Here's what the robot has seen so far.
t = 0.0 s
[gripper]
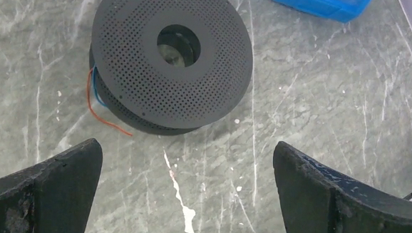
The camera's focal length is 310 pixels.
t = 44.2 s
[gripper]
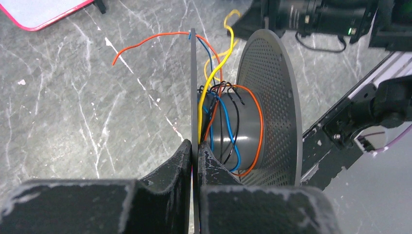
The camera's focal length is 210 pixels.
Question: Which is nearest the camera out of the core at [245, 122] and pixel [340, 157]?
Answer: the core at [245, 122]

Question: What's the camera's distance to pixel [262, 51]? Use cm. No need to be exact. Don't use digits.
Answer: eighteen centimetres

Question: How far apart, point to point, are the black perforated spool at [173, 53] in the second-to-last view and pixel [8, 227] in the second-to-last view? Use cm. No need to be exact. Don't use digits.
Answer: thirty-seven centimetres

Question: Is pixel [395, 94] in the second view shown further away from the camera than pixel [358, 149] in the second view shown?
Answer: no

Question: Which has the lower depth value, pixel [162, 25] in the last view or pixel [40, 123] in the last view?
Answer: pixel [40, 123] in the last view

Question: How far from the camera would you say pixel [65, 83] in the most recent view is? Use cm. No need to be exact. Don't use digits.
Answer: forty-one centimetres

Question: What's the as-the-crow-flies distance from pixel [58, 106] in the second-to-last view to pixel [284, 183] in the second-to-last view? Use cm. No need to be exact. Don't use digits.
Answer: thirty-one centimetres

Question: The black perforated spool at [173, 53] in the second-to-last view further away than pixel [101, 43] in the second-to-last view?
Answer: yes

